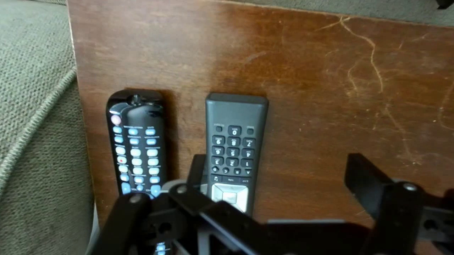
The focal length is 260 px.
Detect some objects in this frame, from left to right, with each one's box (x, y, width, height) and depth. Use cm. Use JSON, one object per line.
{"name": "black remote control", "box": [106, 89, 65, 166], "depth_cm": 21.6}
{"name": "black remote control", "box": [206, 93, 62, 122], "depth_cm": 21.2}

